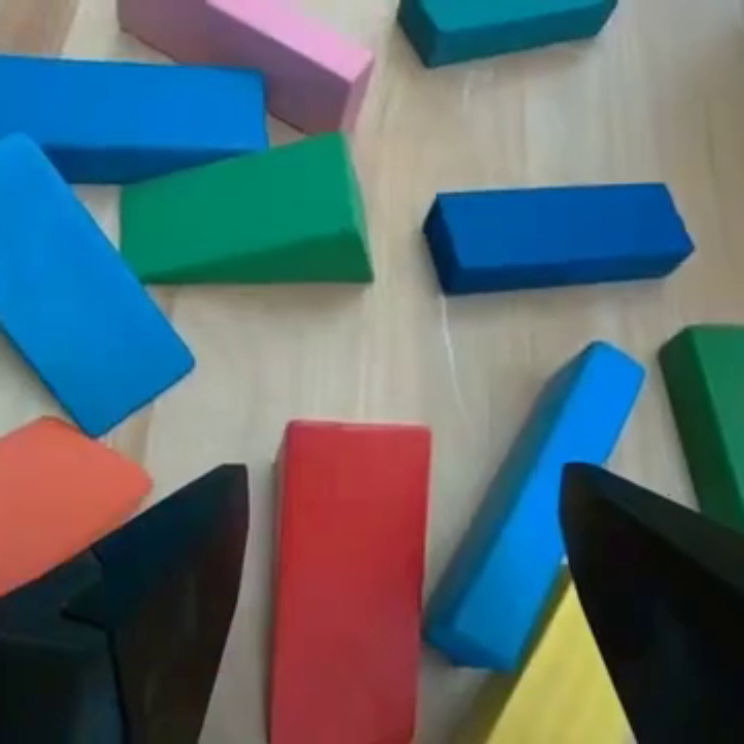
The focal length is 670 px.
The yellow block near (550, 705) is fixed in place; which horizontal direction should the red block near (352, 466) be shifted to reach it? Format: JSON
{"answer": "right"}

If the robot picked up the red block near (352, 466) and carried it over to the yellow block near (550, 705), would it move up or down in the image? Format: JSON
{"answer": "down"}

